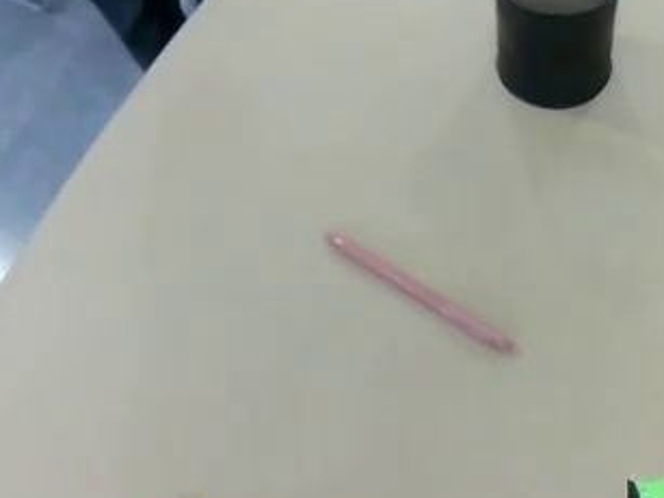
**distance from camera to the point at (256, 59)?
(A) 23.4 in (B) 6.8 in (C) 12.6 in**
(A)

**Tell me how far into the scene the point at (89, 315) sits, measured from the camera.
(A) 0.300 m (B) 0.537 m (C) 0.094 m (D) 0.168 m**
(B)

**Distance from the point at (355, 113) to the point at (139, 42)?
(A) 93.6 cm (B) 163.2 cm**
(A)

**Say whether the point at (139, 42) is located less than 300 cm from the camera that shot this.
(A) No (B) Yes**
(B)

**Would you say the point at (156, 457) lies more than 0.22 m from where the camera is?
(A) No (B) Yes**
(B)

